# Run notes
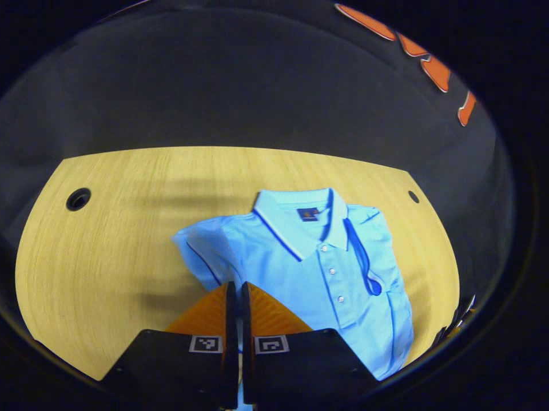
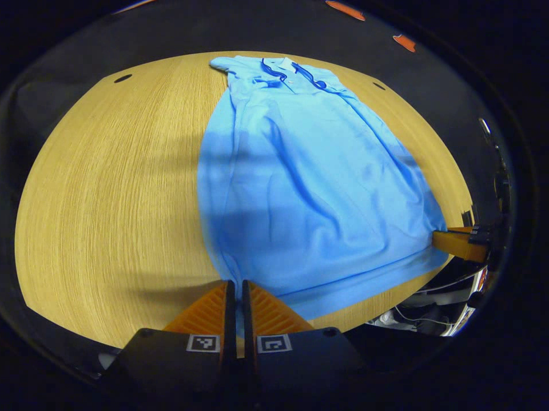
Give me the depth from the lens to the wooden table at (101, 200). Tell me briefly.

Depth: 12.8 centimeters.

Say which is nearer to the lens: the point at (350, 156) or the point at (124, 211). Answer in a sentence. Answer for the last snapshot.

The nearer one is the point at (124, 211).

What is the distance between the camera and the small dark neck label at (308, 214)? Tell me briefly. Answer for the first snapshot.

About 28.0 centimeters.

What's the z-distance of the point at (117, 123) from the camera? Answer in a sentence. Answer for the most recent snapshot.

The depth is 17.3 centimeters.

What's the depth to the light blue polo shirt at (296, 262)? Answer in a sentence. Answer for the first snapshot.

The light blue polo shirt at (296, 262) sits about 22.6 centimeters away.

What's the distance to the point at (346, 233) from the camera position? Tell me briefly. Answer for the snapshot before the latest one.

Roughly 27.2 centimeters.

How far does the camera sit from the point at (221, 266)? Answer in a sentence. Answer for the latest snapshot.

I'd say 13.4 centimeters.

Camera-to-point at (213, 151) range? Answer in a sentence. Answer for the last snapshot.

The depth is 17.6 centimeters.

